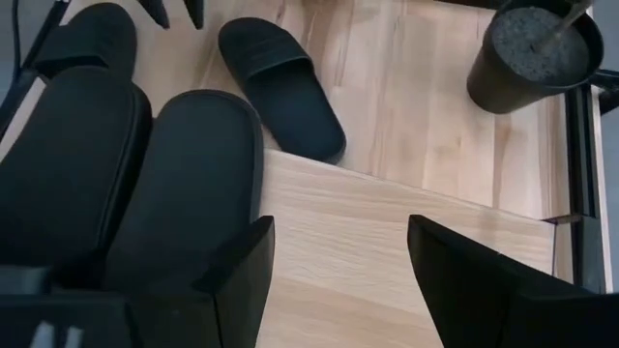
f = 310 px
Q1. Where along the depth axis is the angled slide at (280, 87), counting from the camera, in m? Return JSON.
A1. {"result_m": 0.384}

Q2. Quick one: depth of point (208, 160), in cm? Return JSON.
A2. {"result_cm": 22.1}

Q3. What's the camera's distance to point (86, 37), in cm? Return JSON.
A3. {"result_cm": 38.2}

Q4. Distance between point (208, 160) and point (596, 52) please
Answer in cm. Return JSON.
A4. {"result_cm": 42.4}

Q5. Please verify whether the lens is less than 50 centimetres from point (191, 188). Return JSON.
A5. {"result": true}

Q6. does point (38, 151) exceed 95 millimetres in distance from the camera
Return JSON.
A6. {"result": true}

